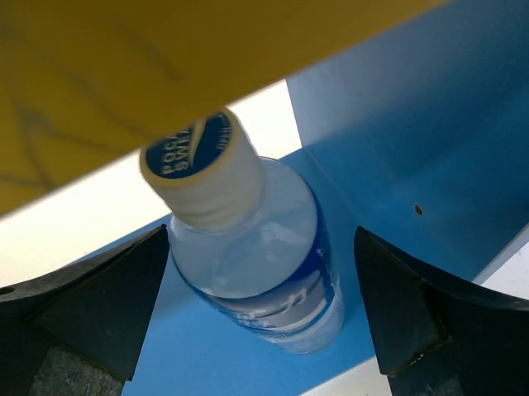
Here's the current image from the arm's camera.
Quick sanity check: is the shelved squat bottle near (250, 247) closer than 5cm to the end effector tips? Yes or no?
yes
